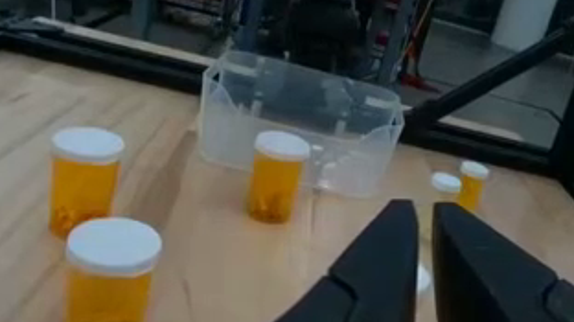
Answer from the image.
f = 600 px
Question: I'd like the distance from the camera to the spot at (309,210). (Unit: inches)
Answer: 21.0 in

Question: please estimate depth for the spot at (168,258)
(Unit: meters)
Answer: 0.423 m

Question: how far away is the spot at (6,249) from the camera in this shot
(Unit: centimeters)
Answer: 39.5 cm

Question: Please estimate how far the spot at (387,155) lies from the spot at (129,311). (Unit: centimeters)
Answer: 32.0 cm

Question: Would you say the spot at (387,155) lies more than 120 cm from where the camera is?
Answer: No

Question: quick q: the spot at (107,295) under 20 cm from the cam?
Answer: No

